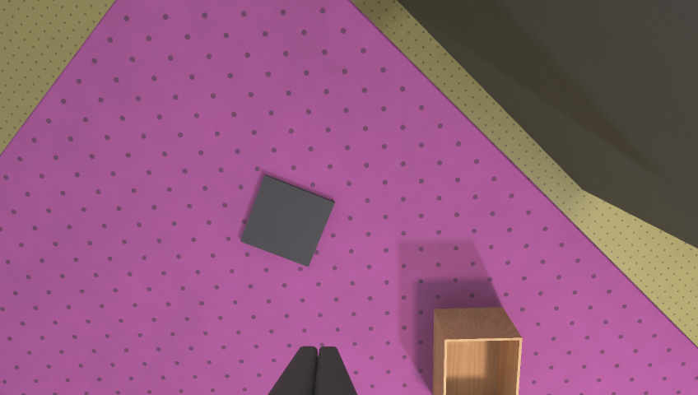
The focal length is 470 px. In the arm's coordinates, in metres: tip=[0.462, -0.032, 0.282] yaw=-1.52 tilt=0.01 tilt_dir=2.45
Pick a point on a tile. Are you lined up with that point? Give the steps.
Tile: pixel (287, 220)
Spot straight below the gripper: (342, 168)
Gap right in the picture ≈ -0.049 m
Gap up in the picture ≈ -0.048 m
Picture right, in the arm's axes = (cos(yaw), sin(yaw)) = (cos(-1.52), sin(-1.52)) = (0.051, -0.999)
Picture up, in the arm's axes = (-sin(yaw), cos(yaw)) = (0.999, 0.051)
Move = gap right × picture right + gap up × picture up = -0.049 × (0.051, -0.999) + (-0.048) × (0.999, 0.051) = (-0.050, 0.047) m
New position = tip + move = (0.462, -0.032) + (-0.050, 0.047) = (0.412, 0.015) m
Length of the move = √((-0.050)² + 0.047²) = 0.069 m
Lined up (within 0.02 m)? 0.069 ≥ 0.02, so no
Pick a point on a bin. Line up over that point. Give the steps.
Bin: pixel (478, 357)
Spot straight below the gripper: (342, 168)
Gap right in the picture ≈ 0.134 m
Gap up in the picture ≈ -0.187 m
Picture right, in the arm's axes = (cos(yaw), sin(yaw)) = (cos(-1.52), sin(-1.52)) = (0.051, -0.999)
Picture up, in the arm's axes = (-sin(yaw), cos(yaw)) = (0.999, 0.051)
Move = gap right × picture right + gap up × picture up = 0.134 × (0.051, -0.999) + (-0.187) × (0.999, 0.051) = (-0.180, -0.143) m
New position = tip + move = (0.462, -0.032) + (-0.180, -0.143) = (0.282, -0.175) m
Length of the move = √((-0.180)² + (-0.143)²) = 0.230 m
Already lined up (within 0.02 m)? 0.230 ≥ 0.02, so no
